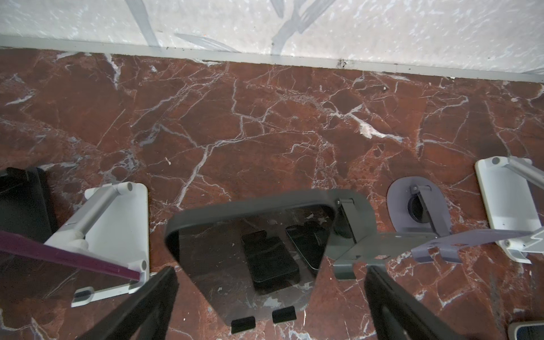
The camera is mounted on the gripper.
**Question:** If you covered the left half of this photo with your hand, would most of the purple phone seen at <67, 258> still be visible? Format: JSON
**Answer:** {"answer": "no"}

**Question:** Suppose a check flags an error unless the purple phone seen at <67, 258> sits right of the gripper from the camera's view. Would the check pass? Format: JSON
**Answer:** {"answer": "no"}

